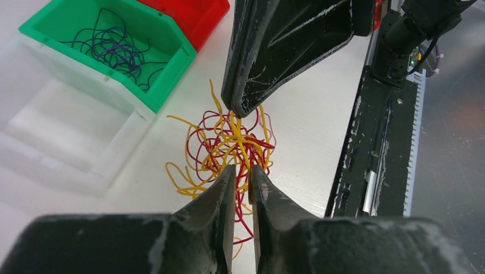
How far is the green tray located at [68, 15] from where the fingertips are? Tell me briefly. Roughly 36.2 centimetres.
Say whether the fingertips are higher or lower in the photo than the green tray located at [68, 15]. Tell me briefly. In the photo, the fingertips appear lower than the green tray located at [68, 15].
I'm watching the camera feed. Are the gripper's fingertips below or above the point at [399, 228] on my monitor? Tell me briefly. In the camera image, the gripper's fingertips are above the point at [399, 228].
